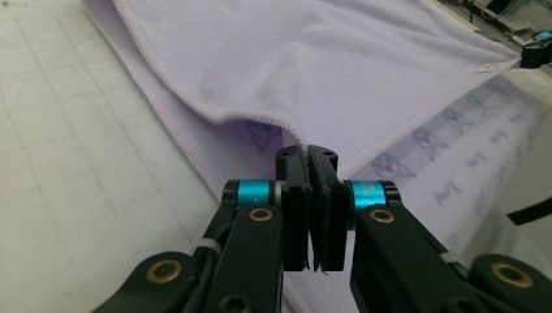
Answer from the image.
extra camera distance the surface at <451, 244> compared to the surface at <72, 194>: 4.1 cm
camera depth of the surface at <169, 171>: 13.6 cm
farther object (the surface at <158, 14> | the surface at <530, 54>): the surface at <530, 54>
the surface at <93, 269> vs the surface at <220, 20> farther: the surface at <220, 20>
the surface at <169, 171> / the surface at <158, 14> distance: 12.8 cm
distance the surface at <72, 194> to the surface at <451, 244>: 19.1 cm
